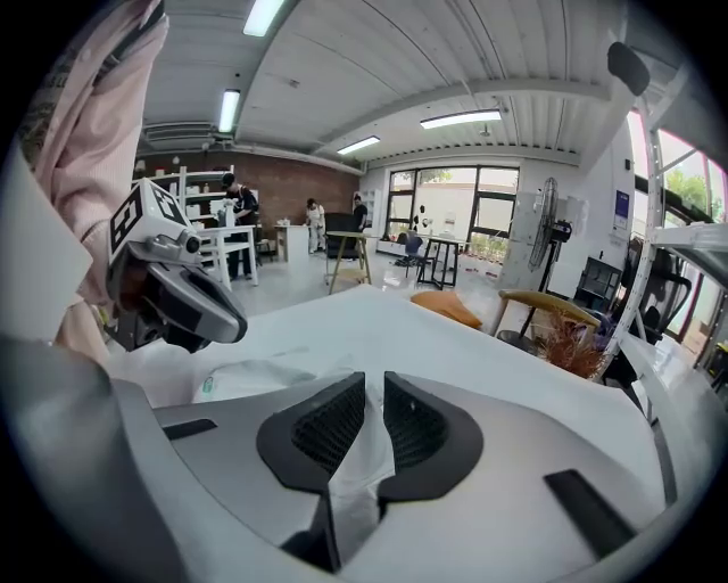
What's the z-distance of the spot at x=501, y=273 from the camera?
2.8 m
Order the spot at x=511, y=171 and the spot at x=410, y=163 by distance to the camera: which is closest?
the spot at x=511, y=171
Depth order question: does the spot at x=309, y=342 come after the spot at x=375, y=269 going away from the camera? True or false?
false
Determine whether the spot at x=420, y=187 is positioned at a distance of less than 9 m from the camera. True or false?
true
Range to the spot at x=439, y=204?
3.9 m
